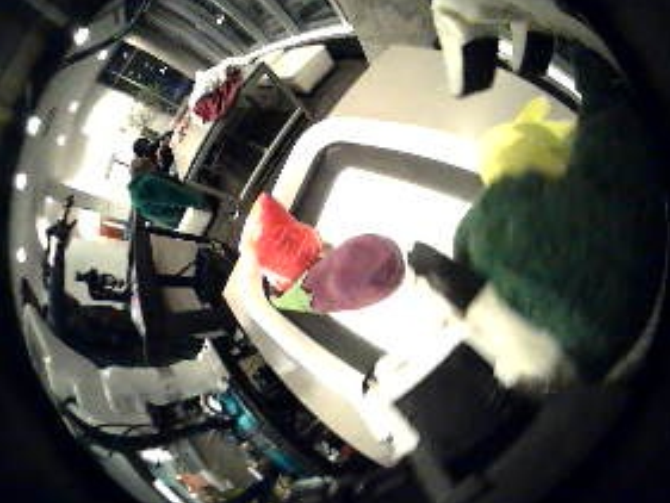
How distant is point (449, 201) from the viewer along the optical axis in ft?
0.755

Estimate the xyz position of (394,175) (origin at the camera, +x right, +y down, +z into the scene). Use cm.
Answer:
(9.7, -12.3, 26.7)

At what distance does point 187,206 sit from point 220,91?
1162 mm

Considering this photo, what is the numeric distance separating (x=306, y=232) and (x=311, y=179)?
0.108 meters

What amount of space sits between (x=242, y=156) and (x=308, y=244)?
1973 mm

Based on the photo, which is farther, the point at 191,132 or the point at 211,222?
the point at 211,222

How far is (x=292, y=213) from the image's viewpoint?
278 millimetres

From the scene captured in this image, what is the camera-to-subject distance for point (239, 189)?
61.08 inches

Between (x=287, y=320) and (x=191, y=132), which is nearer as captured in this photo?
(x=287, y=320)

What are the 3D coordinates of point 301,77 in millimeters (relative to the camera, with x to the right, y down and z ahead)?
(-307, -1538, 1142)

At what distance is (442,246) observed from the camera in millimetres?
234

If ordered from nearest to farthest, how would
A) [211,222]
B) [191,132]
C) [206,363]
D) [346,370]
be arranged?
[346,370] < [206,363] < [191,132] < [211,222]

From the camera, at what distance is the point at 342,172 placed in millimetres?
314

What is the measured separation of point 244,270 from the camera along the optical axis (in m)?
0.273

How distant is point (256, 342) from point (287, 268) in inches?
12.83

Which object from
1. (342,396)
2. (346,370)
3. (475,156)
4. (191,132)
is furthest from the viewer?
(191,132)

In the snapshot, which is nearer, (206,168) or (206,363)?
(206,363)

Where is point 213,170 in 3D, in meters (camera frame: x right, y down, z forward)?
(-1.557, -1.002, 1.872)

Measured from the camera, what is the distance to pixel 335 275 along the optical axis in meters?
0.183

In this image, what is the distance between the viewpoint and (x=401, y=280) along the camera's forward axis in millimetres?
181

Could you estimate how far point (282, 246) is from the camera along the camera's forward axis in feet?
0.623

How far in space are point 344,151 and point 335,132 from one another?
0.151 feet

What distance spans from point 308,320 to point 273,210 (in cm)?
18.0
